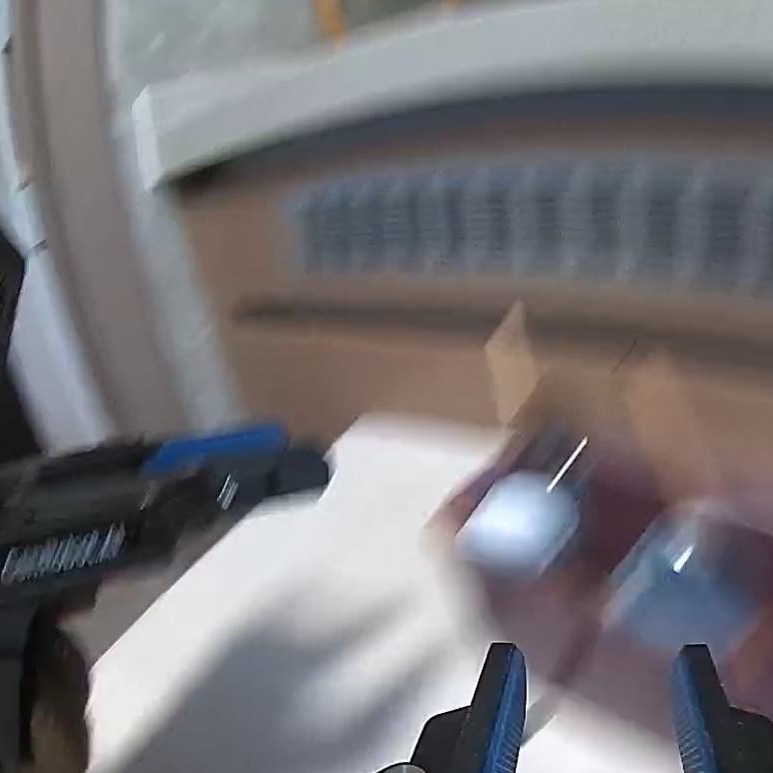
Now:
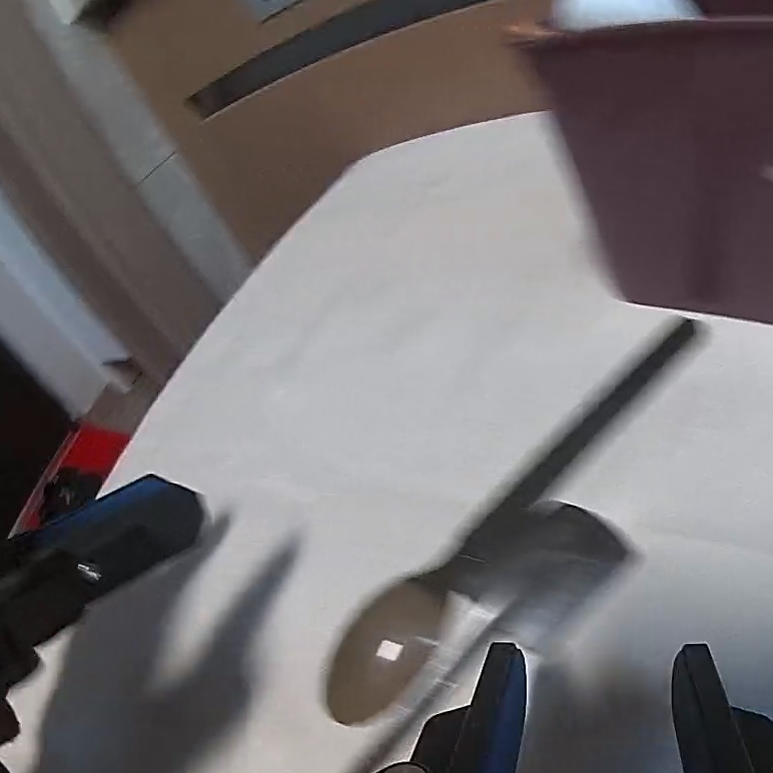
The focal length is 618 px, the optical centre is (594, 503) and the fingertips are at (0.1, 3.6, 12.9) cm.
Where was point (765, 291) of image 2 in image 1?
[605, 678]
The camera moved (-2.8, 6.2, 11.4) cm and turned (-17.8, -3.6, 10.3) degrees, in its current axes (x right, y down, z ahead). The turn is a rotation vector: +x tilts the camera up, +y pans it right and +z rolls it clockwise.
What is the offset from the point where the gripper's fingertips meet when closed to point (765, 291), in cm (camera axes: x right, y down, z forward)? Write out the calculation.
Match in image 1: (605, 678)
Lens distortion: too large to triangulate
Depth ≈ 17.9 cm
Right of the camera ≈ 5.3 cm
Down from the camera ≈ -6.6 cm
From the fingertips = (right, down, depth) - fingertips = (5.3, -6.6, 17.9) - (0.1, 3.6, 12.9) = (5.2, -10.2, 5.0) cm
Would closing now pinch that exact spot? no
